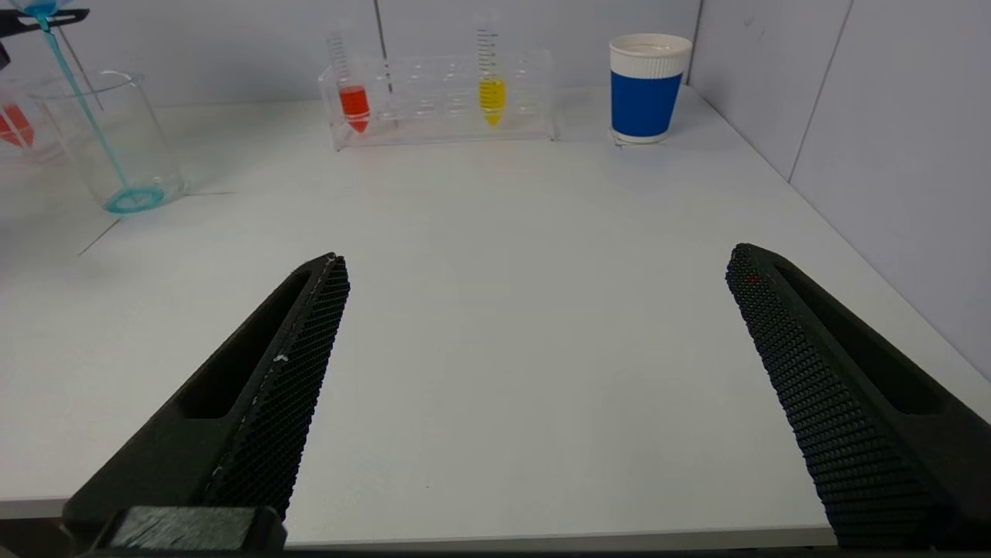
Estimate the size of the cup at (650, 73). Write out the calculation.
Real span ≈ 10.9 cm
Opposite edges: (650, 33), (650, 142)
Span in the image = 142 − 33 = 109 px
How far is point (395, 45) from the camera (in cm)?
64.0
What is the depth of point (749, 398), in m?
0.26
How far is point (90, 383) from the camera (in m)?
0.29
